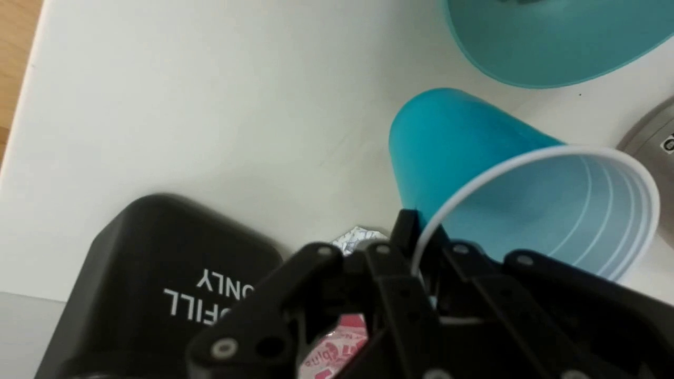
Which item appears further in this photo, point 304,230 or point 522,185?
point 304,230

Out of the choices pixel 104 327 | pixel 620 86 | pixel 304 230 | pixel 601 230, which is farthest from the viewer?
pixel 304 230

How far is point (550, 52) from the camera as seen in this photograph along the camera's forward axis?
0.821 ft

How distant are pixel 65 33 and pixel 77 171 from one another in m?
0.12

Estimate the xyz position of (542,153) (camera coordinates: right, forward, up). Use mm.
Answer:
(65, 125, 12)

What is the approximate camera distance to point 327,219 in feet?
1.39

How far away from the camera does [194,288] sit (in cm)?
30.7

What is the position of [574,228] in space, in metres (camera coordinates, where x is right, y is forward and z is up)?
(0.111, 0.184, -0.018)

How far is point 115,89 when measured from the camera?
0.908ft

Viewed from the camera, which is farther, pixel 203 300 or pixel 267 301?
pixel 203 300

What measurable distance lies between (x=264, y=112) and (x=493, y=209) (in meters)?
0.19

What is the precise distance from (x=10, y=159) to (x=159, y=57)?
15.8 cm

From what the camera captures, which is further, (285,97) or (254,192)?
(254,192)

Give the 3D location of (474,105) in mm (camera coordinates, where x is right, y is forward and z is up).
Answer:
(64, 185, 41)

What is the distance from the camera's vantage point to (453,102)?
7.51 inches

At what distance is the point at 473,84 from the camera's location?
31.8 cm

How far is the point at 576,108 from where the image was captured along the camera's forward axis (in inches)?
13.81

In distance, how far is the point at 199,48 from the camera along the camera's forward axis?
264 millimetres

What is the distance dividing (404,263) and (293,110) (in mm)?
221

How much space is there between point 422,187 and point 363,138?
19.1cm

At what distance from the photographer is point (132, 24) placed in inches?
9.71

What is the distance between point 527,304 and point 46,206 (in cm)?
40.1

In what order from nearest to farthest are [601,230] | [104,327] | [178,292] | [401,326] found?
[401,326] < [601,230] < [104,327] < [178,292]
